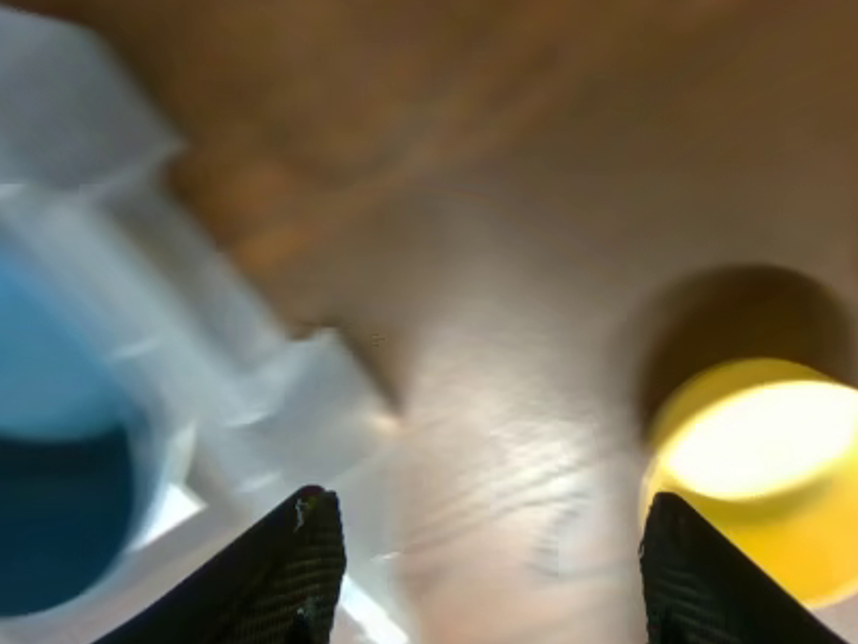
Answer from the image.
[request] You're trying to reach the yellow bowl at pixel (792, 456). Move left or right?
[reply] right
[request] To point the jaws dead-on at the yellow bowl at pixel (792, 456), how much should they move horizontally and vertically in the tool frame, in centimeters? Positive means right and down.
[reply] [15.1, 14.4]
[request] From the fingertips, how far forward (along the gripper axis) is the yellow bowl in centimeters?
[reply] 20.6
